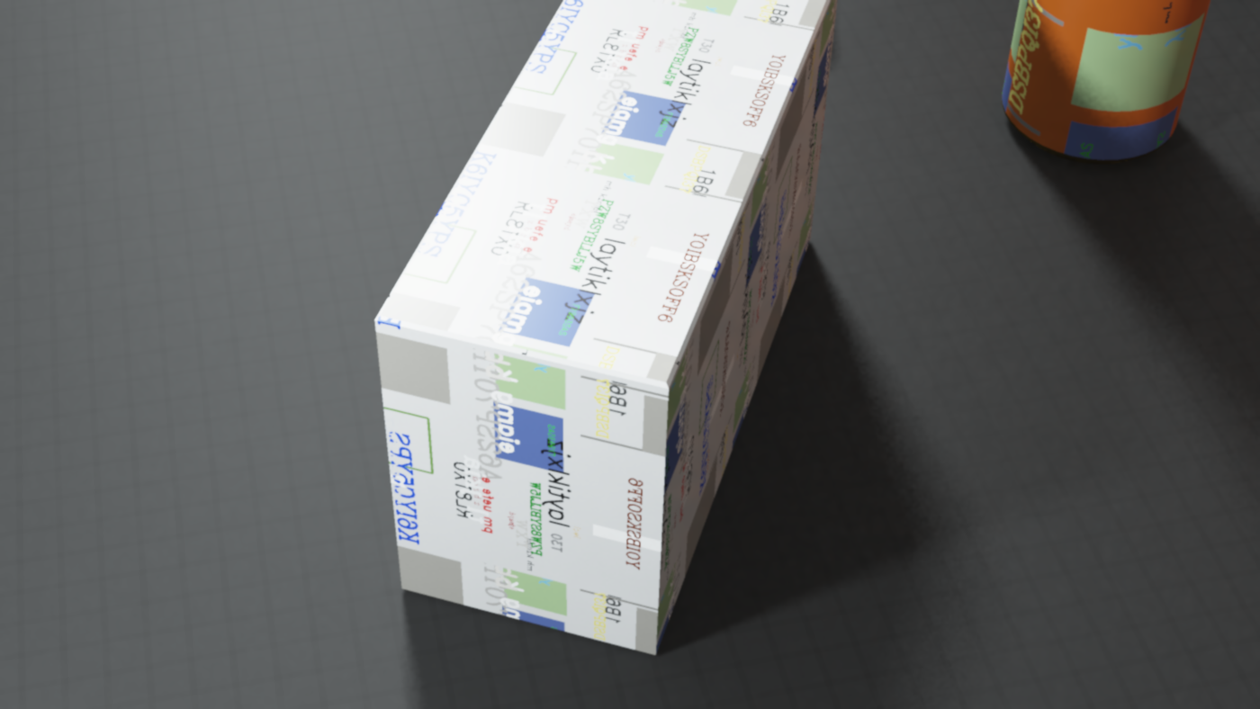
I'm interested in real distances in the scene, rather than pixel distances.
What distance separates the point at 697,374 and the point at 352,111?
21.7 centimetres

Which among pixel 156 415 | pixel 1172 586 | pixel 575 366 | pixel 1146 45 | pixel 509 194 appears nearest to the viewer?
pixel 575 366

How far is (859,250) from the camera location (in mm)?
550

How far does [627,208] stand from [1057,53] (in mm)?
189

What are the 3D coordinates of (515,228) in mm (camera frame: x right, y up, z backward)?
(-25, 27, -417)

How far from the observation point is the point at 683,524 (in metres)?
0.44

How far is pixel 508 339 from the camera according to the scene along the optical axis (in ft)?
1.29

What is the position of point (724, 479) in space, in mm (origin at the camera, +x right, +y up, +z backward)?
(24, -31, -486)

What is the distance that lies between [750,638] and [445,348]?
0.358 feet

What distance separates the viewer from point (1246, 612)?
0.46m

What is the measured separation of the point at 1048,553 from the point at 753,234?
0.11 metres

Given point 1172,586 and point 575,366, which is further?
point 1172,586

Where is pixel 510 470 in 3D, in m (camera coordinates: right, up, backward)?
(-0.026, -0.025, -0.417)

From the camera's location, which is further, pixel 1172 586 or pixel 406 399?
pixel 1172 586

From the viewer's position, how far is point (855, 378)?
0.51 meters

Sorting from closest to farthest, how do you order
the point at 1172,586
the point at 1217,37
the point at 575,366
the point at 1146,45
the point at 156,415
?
the point at 575,366
the point at 1172,586
the point at 156,415
the point at 1146,45
the point at 1217,37

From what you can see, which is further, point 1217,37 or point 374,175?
point 1217,37

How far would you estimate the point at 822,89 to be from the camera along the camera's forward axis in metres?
0.51

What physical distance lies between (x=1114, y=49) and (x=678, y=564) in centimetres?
20.9

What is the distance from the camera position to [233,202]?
559 millimetres

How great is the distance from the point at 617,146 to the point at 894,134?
0.17m

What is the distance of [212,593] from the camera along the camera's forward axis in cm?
45.7

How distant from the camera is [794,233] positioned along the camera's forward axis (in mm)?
515
